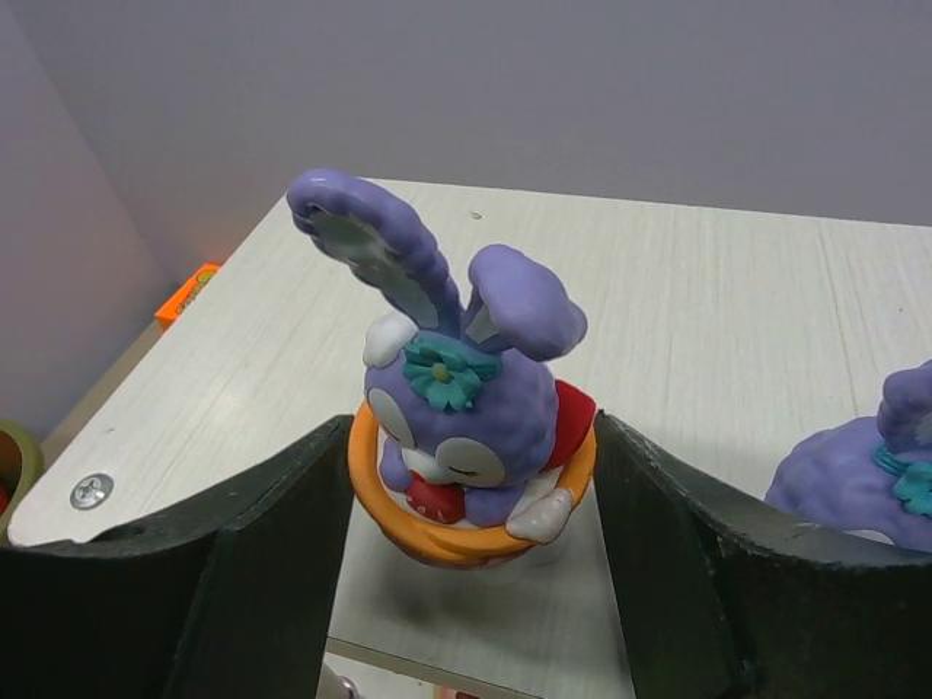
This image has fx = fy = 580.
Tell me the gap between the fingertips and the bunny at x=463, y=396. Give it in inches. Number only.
2.4
